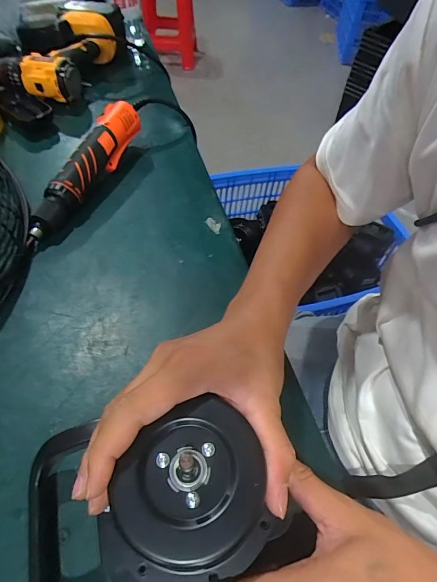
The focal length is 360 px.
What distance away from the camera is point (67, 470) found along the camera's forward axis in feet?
0.920

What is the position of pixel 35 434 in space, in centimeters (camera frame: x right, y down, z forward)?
(-15.1, 11.9, 29.6)

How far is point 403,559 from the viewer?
0.202 meters

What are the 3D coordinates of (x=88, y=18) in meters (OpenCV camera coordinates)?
(-0.246, -0.516, 0.677)

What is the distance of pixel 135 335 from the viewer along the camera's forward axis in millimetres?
352

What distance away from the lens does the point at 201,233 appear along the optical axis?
43.7 centimetres

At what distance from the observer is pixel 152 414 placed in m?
0.204

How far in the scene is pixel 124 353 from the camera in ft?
1.118

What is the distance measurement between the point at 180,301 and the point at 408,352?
0.758 ft

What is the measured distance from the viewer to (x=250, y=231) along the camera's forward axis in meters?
1.117

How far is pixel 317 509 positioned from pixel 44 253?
14.59 inches

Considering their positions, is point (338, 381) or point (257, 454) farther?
point (338, 381)

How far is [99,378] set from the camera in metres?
0.326

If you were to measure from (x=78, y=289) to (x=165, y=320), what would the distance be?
0.102m

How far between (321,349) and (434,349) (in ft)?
0.676

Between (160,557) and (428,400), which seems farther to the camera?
(428,400)

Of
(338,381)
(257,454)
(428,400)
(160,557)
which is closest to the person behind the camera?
(160,557)

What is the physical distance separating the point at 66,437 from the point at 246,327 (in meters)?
0.150

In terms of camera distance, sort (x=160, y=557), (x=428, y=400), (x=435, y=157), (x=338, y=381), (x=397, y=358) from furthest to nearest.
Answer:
(x=338, y=381) → (x=397, y=358) → (x=428, y=400) → (x=435, y=157) → (x=160, y=557)

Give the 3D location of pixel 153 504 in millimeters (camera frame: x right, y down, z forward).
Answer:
(-35, 115, 192)

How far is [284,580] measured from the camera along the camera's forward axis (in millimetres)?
192

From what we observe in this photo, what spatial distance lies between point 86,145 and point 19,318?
0.805 ft

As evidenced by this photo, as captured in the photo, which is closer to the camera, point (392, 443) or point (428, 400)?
point (428, 400)
